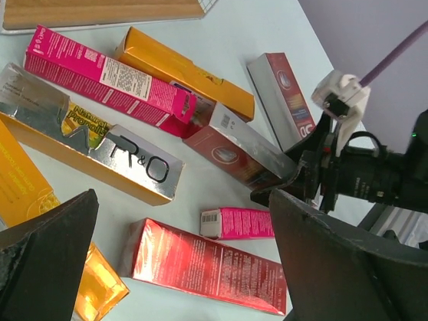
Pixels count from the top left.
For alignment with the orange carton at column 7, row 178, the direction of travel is left.
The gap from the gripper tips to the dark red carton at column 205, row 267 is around 0.177 m.
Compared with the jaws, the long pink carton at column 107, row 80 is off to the left.
